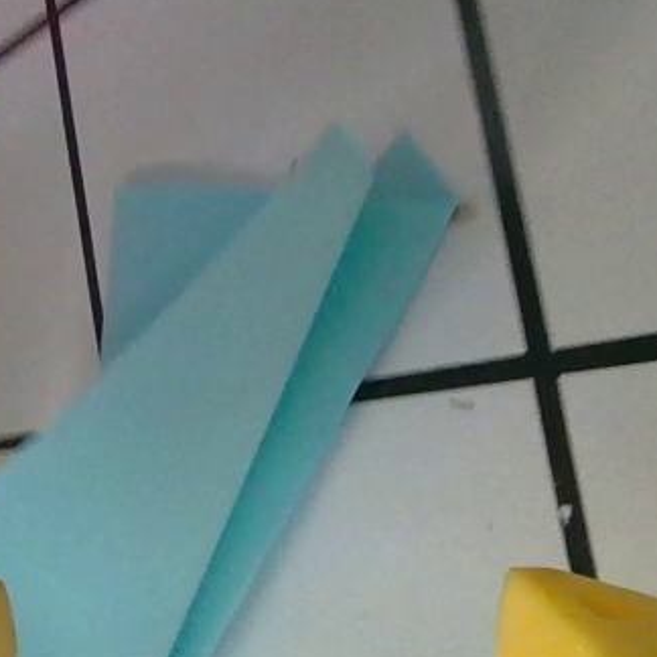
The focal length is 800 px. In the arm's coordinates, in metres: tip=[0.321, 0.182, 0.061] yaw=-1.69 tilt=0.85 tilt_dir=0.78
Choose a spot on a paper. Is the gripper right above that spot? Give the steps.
Paper: at (195, 475)
Spot straight below the gripper: (453, 533)
Offset right in the picture: about -0.052 m
Offset up in the picture: about 0.006 m
Picture right, in the arm's axes = (cos(yaw), sin(yaw)) = (cos(-1.69), sin(-1.69)) = (-0.119, -0.993)
Picture up, in the arm's axes = (-sin(yaw), cos(yaw)) = (0.993, -0.119)
Move = offset right * picture right + offset up * picture up = -0.052 * (-0.119, -0.993) + 0.006 * (0.993, -0.119) = (0.012, 0.051) m
Target = tip + move = (0.321, 0.182) + (0.012, 0.051) = (0.333, 0.233) m
Distance to move = sqrt(0.012^2 + 0.051^2) = 0.052 m
Lined up (within 0.02 m)? 0.052 >= 0.02, so no
